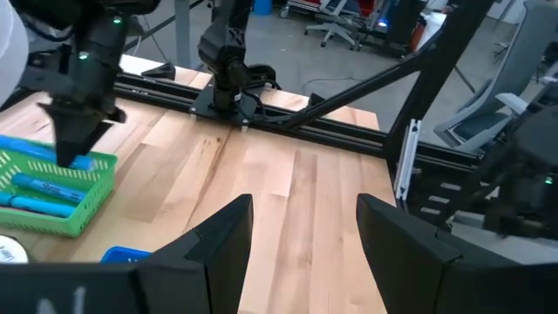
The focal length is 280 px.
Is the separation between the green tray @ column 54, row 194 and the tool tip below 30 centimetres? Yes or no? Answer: no
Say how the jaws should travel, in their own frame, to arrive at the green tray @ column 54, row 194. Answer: left: 32.0 centimetres, down: 11.8 centimetres, forward: 24.4 centimetres
